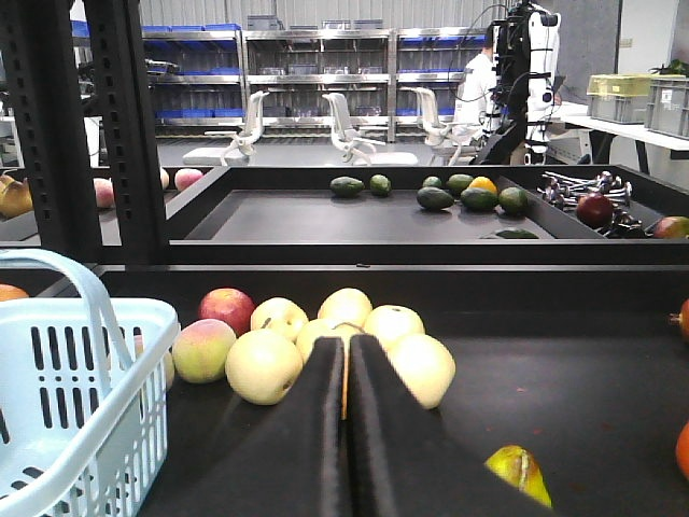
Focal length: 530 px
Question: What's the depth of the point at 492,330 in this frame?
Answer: 767 millimeters

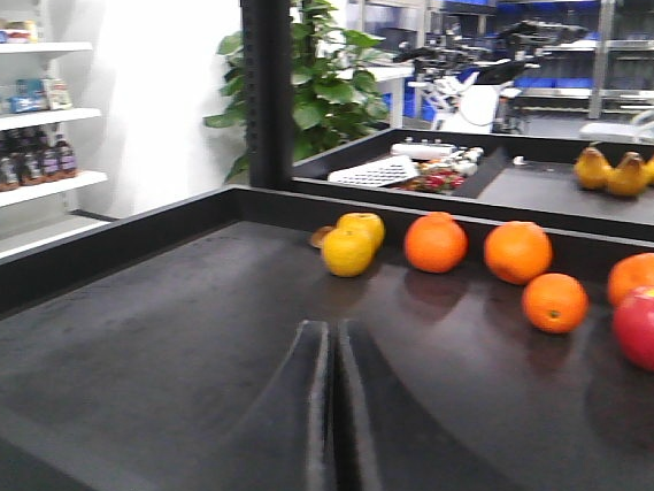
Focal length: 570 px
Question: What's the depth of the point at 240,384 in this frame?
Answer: 639 millimeters

